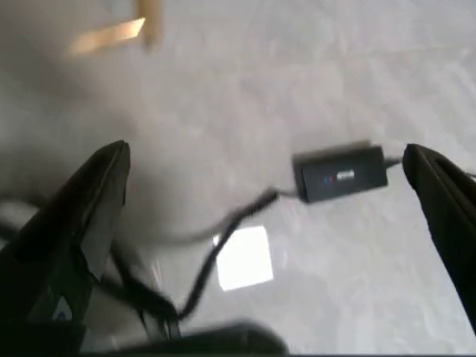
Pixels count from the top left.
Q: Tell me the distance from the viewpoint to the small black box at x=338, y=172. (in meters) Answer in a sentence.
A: The small black box at x=338, y=172 appears at a camera distance of 0.816 meters.
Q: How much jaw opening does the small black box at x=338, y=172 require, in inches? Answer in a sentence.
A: A gripper closing on the small black box at x=338, y=172 needs an opening of about 4.4 inches.
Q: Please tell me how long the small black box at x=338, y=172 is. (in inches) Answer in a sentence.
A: Lengthwise, the small black box at x=338, y=172 comes in at around 8.2 inches.
